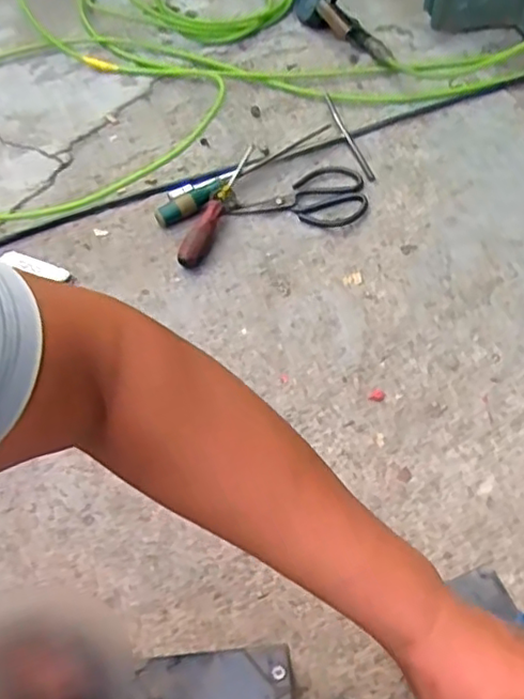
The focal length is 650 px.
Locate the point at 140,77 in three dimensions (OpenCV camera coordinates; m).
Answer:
(-0.211, -0.475, 1.168)

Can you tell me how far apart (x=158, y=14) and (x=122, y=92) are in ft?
0.762

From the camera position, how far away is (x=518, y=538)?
66.2 centimetres

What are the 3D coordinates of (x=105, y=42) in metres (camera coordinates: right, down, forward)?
(-0.286, -0.563, 1.230)

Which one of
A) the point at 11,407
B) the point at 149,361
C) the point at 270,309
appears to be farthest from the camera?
the point at 270,309

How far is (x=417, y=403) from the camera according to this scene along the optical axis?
76.3 centimetres

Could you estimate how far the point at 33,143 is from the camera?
105.8 cm

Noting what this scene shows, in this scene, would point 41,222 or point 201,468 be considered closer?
point 201,468

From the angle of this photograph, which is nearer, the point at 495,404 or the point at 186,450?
the point at 186,450

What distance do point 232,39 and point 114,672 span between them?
1.073 m

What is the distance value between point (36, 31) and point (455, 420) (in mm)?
1000

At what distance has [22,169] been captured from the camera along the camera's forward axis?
1.028m

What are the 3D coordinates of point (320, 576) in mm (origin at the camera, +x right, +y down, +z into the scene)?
(32, 125, 354)

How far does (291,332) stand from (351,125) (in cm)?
40.1

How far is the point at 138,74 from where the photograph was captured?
1.178m

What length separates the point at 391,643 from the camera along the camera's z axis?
360mm

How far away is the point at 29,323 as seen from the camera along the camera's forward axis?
0.920 feet

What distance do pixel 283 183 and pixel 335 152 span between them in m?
0.095

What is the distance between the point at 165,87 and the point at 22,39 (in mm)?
291

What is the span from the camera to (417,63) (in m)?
1.118

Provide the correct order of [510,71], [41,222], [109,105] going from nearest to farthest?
[41,222], [510,71], [109,105]

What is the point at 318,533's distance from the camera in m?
0.346

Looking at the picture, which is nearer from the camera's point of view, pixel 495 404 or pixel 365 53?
pixel 495 404
